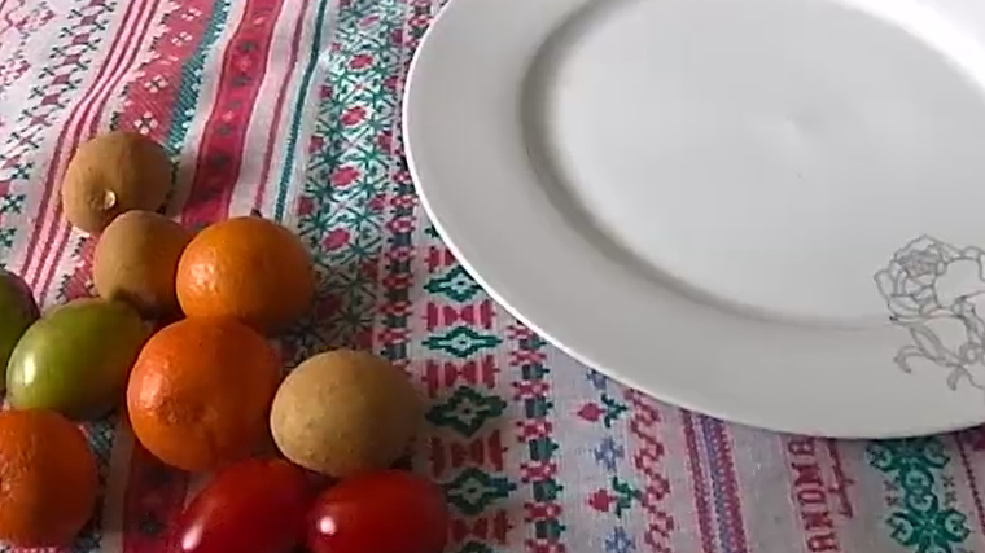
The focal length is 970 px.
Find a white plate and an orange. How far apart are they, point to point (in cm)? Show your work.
White plate: pixel (786, 169), depth: about 24.5 cm
Orange: pixel (202, 385), depth: about 18.4 cm
Offset in the image plane: about 14.3 cm
Depth offset = 24.5 - 18.4 = 6.1 cm
Straight-line distance = sqrt(offset in the image plane^2 + depth offset^2) = sqrt(14.3^2 + 6.1^2) = 15.5 cm
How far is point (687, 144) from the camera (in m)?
0.25
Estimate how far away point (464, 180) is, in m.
0.23
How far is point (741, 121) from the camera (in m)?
0.25
